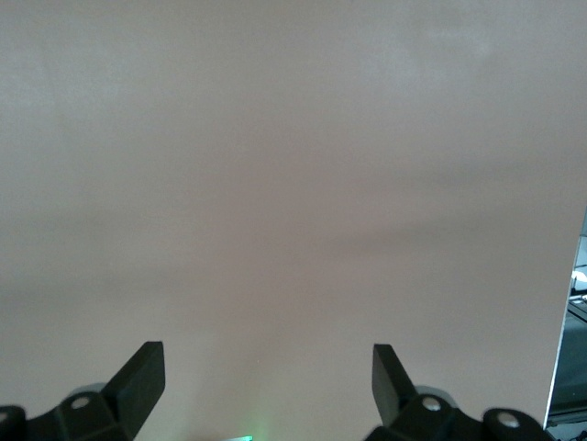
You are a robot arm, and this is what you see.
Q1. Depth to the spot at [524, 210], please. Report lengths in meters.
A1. Somewhere near 0.555 meters.

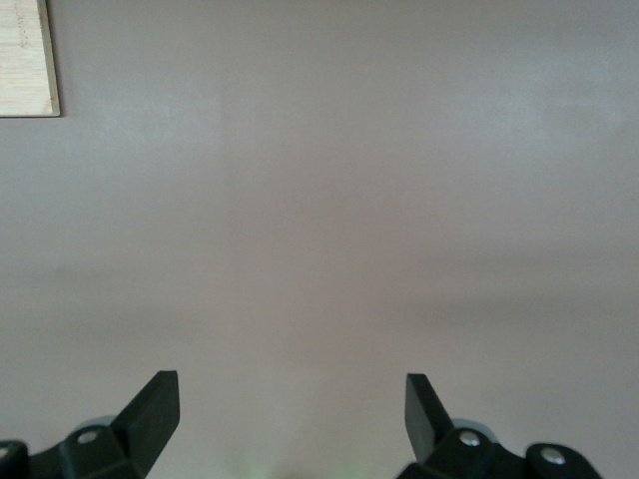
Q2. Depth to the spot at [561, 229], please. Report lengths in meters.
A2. Somewhere near 0.580 meters.

